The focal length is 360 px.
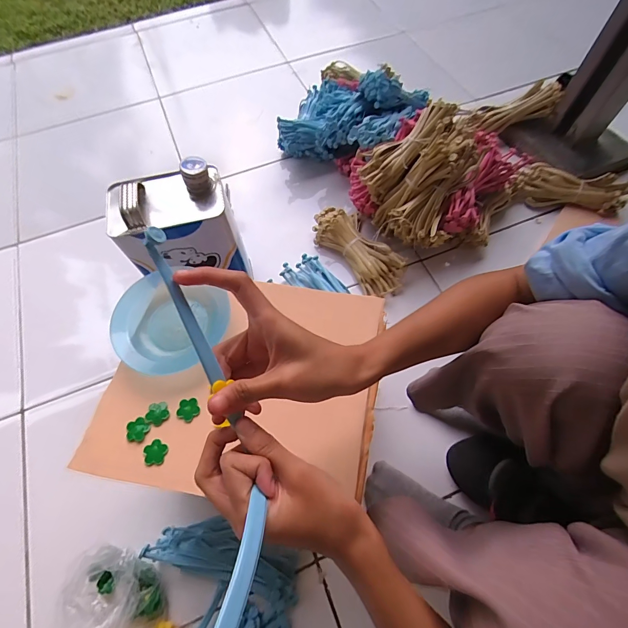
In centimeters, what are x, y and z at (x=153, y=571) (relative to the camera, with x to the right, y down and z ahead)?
(-22.3, 35.8, 49.5)

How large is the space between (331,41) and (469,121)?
0.944 metres

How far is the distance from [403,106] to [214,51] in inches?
31.07

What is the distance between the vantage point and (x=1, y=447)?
70.4 cm

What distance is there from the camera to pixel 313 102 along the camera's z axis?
837 millimetres

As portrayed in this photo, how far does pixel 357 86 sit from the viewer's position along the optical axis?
740mm

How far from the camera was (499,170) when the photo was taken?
2.224 ft

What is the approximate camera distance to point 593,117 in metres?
0.717

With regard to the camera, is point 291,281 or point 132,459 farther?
point 291,281

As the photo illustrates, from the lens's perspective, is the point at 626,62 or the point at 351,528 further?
the point at 626,62

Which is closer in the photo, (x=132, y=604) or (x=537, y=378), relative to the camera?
(x=537, y=378)

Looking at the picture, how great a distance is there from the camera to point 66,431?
77.1 centimetres

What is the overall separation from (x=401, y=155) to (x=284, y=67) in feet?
1.898

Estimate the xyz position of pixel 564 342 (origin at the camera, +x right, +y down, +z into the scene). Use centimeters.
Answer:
(17.3, 2.0, 24.5)

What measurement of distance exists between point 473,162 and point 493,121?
26.4 centimetres

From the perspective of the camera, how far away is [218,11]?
1.199 meters

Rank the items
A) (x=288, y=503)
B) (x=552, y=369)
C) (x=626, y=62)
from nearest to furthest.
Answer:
(x=288, y=503) < (x=552, y=369) < (x=626, y=62)

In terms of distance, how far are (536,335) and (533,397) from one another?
4.5cm

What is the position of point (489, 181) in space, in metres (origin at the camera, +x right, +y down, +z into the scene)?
(0.334, -0.253, 0.677)

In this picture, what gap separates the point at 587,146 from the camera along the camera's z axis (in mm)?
767

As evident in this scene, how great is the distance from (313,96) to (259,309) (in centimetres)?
80.3

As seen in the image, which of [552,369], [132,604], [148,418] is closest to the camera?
[552,369]

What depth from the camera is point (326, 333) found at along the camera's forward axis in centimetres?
41.7
